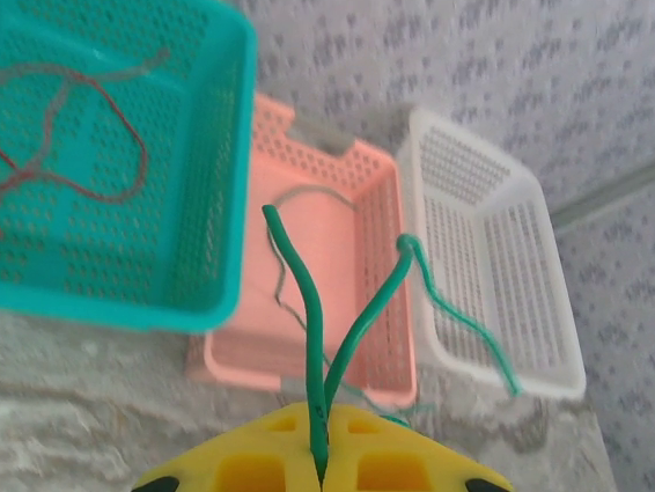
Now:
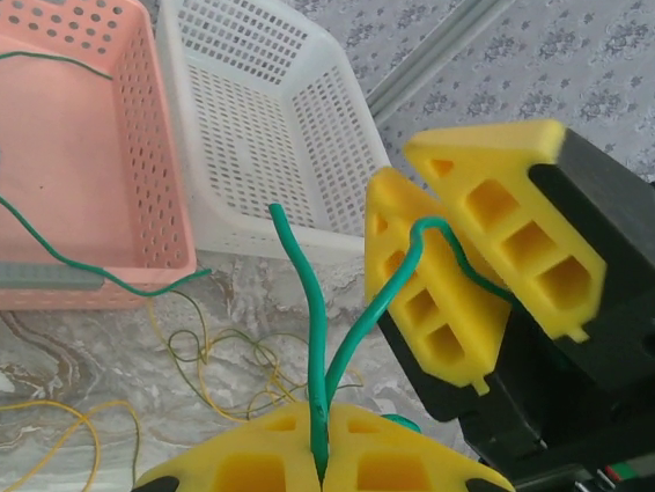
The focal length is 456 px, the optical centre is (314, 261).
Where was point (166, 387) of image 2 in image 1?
hidden
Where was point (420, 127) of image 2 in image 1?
[597, 250]
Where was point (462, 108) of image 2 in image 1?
[647, 243]
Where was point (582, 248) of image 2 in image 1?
out of view
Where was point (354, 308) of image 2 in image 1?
[511, 424]
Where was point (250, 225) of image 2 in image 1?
[459, 366]
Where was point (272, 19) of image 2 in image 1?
[483, 157]
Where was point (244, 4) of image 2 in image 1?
[463, 146]
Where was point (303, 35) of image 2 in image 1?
[506, 170]
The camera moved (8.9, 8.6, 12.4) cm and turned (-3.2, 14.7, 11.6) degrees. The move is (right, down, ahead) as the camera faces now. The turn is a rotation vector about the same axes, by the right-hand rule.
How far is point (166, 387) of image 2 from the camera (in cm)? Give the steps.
In image 1: hidden, so can't triangulate
Depth: about 35.2 cm
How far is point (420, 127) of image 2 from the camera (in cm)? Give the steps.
In image 1: (597, 250)
Lens distortion: small
Without the rotation = (597, 250) rotated by (3.2, -14.7, -11.6) degrees = (447, 187)
Parallax in y = 187 - 127 = 60 px
Pixels from centre = 187 - 261 = -74 px
Depth = (focal length * move down - pixels from centre * move ahead) / parallax = (456 * 8.6 - (-74) * 12.4) / 60 = (3921.6 - (-917.6)) / 60 = 4839.2 / 60 = 80.7 cm
